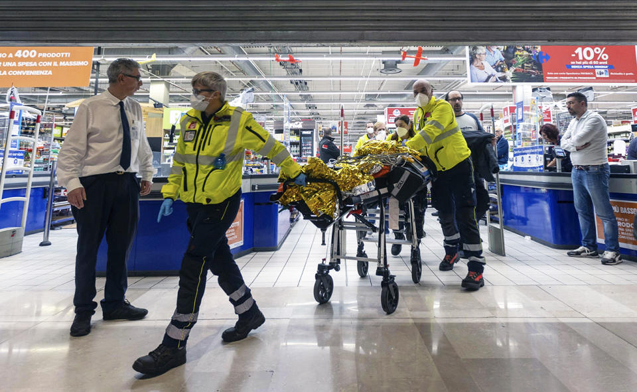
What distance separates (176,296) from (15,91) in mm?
4608

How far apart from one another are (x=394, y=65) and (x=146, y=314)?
33.0 ft

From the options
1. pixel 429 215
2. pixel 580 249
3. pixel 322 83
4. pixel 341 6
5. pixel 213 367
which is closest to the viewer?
pixel 213 367

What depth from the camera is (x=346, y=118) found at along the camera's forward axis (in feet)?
77.5

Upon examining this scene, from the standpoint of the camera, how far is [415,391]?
1.46 m

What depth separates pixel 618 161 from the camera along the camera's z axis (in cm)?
812

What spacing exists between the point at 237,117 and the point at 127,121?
3.27ft

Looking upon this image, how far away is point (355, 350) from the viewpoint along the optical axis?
182 centimetres

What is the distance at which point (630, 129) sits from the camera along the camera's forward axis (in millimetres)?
9336

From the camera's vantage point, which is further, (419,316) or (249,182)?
(249,182)

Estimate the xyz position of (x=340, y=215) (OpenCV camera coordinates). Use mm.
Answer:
(149, 134, 2193)

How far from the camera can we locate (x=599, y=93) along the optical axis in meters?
15.4

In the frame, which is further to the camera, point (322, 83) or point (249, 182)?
point (322, 83)

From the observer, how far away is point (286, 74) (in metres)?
14.6

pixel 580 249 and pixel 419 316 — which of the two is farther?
pixel 580 249

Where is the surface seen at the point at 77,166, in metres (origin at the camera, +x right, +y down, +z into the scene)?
(-1.53, -0.19, 2.08)

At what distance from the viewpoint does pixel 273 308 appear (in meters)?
2.46

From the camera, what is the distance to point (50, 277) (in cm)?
329

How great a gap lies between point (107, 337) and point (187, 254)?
865 mm

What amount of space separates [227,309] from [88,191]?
4.05ft

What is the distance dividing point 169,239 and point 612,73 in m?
9.27

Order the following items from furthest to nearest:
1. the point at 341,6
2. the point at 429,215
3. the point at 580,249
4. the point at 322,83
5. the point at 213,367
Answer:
the point at 322,83 > the point at 429,215 > the point at 580,249 > the point at 341,6 > the point at 213,367

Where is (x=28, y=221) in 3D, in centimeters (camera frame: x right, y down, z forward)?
(-515, 46, 581)
